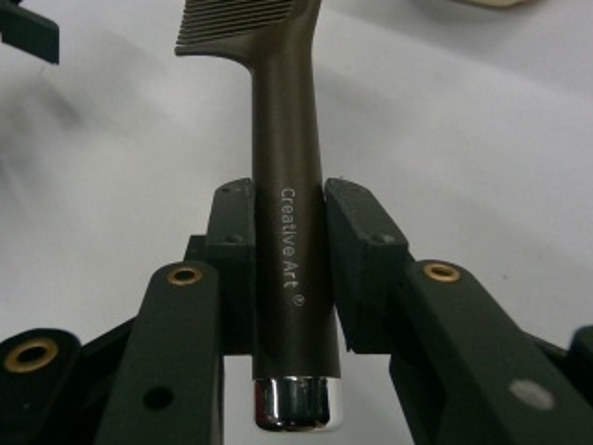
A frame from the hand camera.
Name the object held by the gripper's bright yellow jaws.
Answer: The jaws are actually black or dark grey, not bright yellow, and they are around the handle of a dark comb.
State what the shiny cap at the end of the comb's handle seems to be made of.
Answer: It seems to be made of polished metal or chrome-plated plastic.
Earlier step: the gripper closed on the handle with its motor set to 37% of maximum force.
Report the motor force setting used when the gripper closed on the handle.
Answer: 37% of maximum force
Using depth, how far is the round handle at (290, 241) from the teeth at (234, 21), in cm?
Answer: Straight line: 7.7 cm.
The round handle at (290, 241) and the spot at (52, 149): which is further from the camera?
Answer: I think the spot at (52, 149).
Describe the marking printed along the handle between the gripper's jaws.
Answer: Pale lettering reading "Creative Art" runs lengthwise, followed by a small registered-trademark symbol.
